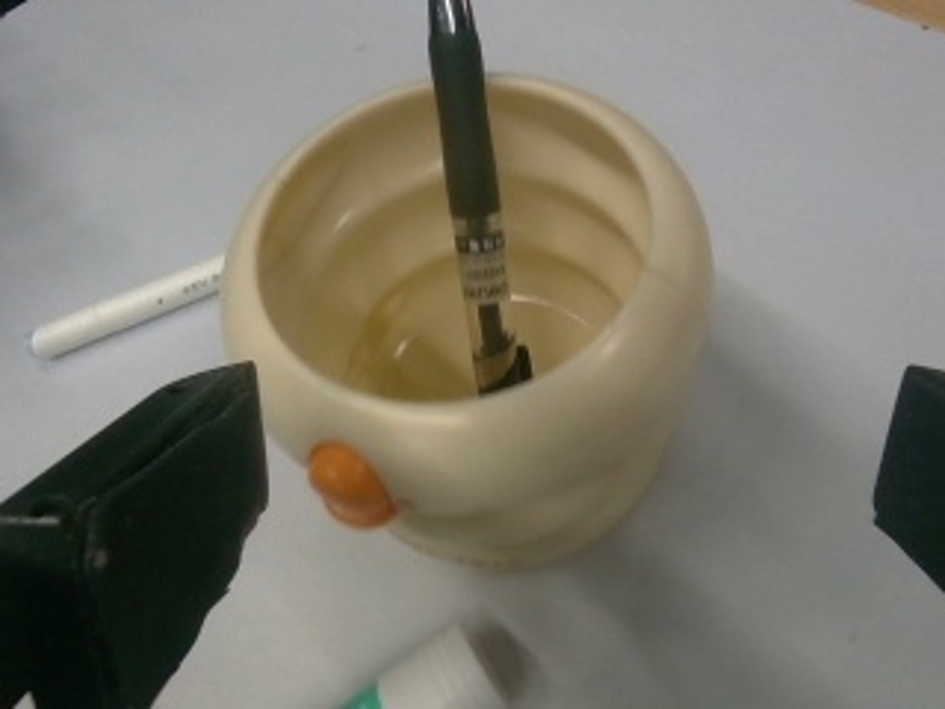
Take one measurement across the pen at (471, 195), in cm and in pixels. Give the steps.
True span ≈ 1.0 cm
Edge pixels: (450, 199), (497, 191)
Span in pixels = √((497 − 450)² + (199 − 191)²) = 48 px
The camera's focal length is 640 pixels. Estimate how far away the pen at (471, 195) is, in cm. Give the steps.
Distance from the camera = focal length × true span / span in pixels = 640 × 1.0 / 48 = 13.3 cm
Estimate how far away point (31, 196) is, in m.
0.287
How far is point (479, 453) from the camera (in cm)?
10.7
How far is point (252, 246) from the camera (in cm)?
12.7
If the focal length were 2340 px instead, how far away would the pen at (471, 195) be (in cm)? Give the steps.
Distance from the camera = focal length × true span / span in pixels = 2340 × 1.0 / 48 = 48.8 cm
